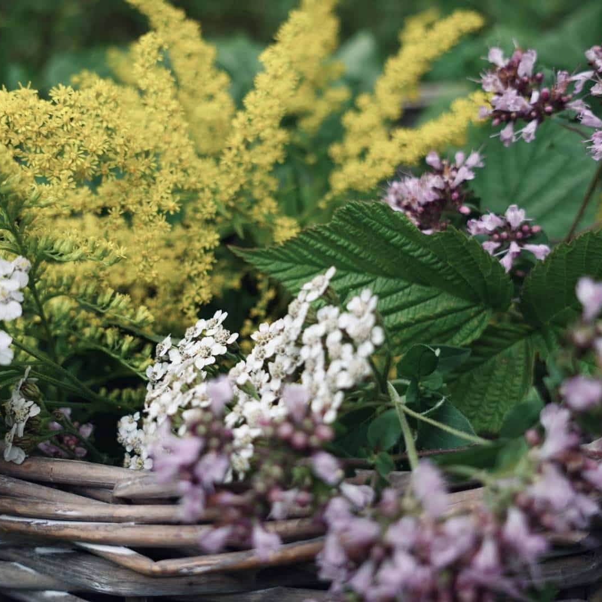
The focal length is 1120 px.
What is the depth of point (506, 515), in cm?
21.3
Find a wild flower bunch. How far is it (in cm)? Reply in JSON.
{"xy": [261, 373], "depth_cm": 25.9}
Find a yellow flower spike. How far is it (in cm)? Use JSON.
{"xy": [390, 99], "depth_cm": 38.5}
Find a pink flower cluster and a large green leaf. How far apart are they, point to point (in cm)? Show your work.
Pink flower cluster: pixel (267, 476), depth ≈ 22.6 cm
Large green leaf: pixel (396, 272), depth ≈ 30.0 cm
Difference in the image plane ≈ 5.5 cm
Depth difference = 30.0 − 22.6 = 7.4 cm
Total distance = √(difference in the image plane² + depth difference²) = √(5.5² + 7.4²) = 9.2 cm
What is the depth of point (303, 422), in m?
0.227
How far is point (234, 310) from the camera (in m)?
0.357
